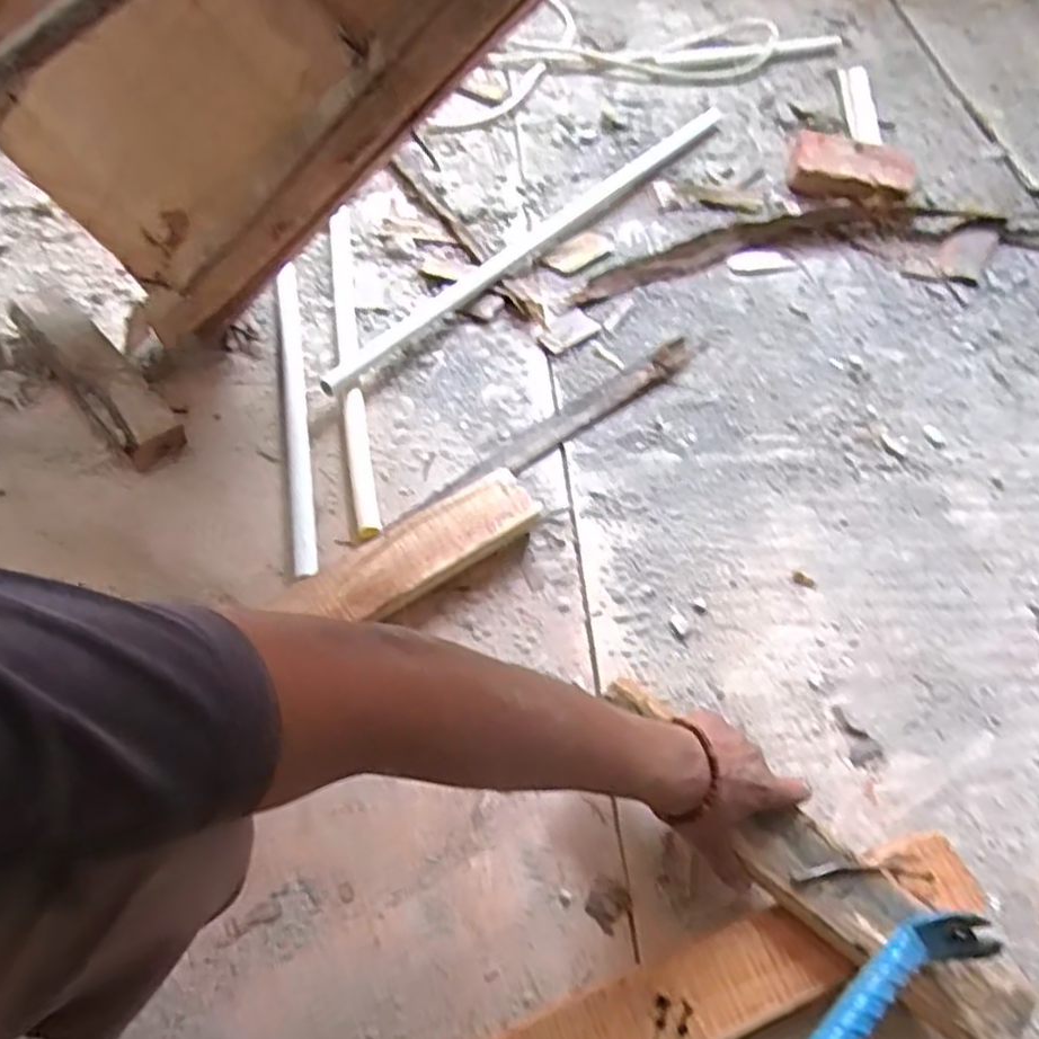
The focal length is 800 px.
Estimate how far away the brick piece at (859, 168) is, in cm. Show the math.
Edge pixels: (788, 160), (916, 180)
Actual size: about 18.1 cm
Size in pixels = sqrt((916 - 788)^2 + (180 - 160)^2) = 130 px
Distance = focal length * actual size / size in pixels = 800 * 18.1 / 130 = 111.4 cm
